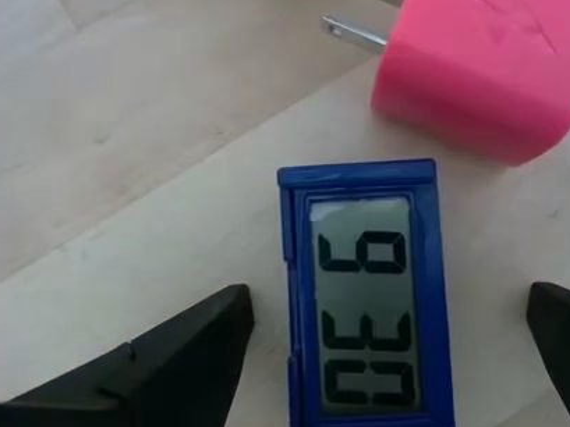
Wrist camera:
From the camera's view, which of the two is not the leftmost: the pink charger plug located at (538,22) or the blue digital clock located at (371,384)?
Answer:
the pink charger plug
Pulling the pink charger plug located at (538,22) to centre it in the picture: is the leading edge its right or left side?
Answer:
left
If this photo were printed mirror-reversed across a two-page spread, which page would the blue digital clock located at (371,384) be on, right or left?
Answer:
left
